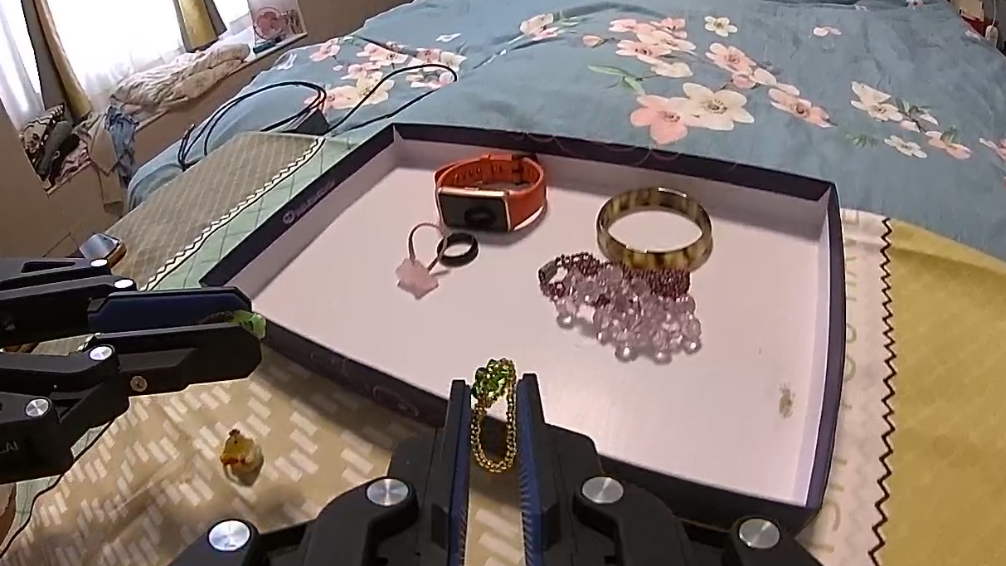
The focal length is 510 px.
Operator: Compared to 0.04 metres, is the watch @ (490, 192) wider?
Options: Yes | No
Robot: Yes
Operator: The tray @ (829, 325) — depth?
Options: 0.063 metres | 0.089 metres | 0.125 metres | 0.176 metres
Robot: 0.176 metres
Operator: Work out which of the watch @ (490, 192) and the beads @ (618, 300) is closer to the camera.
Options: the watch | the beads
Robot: the beads
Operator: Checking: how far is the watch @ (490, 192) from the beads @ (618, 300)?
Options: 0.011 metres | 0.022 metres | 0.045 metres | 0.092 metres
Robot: 0.092 metres
